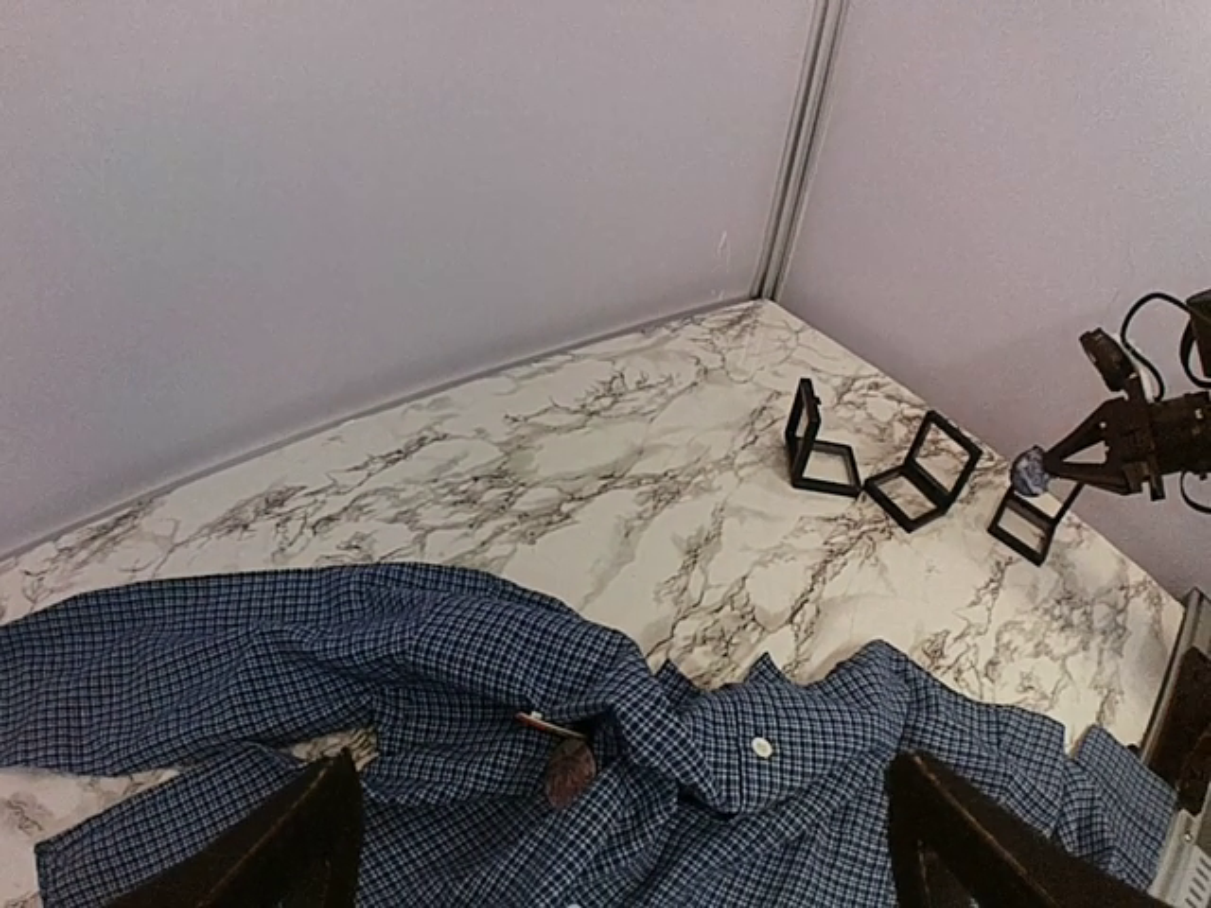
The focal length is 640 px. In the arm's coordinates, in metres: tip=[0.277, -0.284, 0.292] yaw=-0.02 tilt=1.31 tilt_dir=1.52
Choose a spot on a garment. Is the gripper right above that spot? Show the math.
Garment: pixel (733, 795)
Spot straight below the gripper: below the picture
Offset right in the picture: about 0.082 m
Offset up in the picture: about 0.079 m
Picture right, in the arm's axes = (cos(yaw), sin(yaw)) = (cos(-0.02), sin(-0.02)) = (1.000, -0.020)
Picture up, in the arm's axes = (-sin(yaw), cos(yaw)) = (0.020, 1.000)
Move = offset right * picture right + offset up * picture up = 0.082 * (1.000, -0.020) + 0.079 * (0.020, 1.000) = (0.084, 0.077) m
New position = tip + move = (0.277, -0.284) + (0.084, 0.077) = (0.361, -0.207) m
Length of the move = sqrt(0.084^2 + 0.077^2) = 0.114 m
Lined up (within 0.02 m)? 0.114 >= 0.02, so no
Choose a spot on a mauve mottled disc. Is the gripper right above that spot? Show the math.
Mauve mottled disc: pixel (570, 767)
Spot straight below the gripper: below the picture
Offset right in the picture: about 0.002 m
Offset up in the picture: about 0.105 m
Picture right, in the arm's axes = (cos(yaw), sin(yaw)) = (cos(-0.02), sin(-0.02)) = (1.000, -0.020)
Picture up, in the arm's axes = (-sin(yaw), cos(yaw)) = (0.020, 1.000)
Move = offset right * picture right + offset up * picture up = 0.002 * (1.000, -0.020) + 0.105 * (0.020, 1.000) = (0.004, 0.105) m
New position = tip + move = (0.277, -0.284) + (0.004, 0.105) = (0.281, -0.179) m
Length of the move = sqrt(0.004^2 + 0.105^2) = 0.105 m
Lined up (within 0.02 m)? 0.105 >= 0.02, so no
